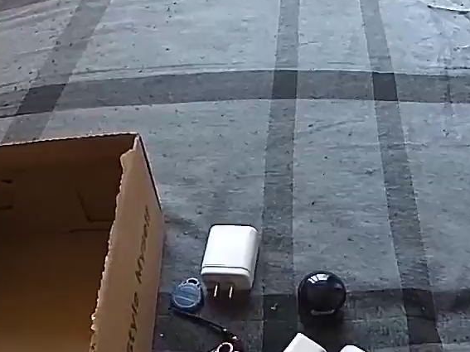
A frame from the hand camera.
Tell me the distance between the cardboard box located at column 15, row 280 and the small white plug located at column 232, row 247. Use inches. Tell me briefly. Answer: ~8.3 inches
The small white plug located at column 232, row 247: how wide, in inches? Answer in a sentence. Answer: It's about 1.8 inches across.
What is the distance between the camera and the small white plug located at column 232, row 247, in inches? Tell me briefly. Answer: 16.8 inches from the camera.
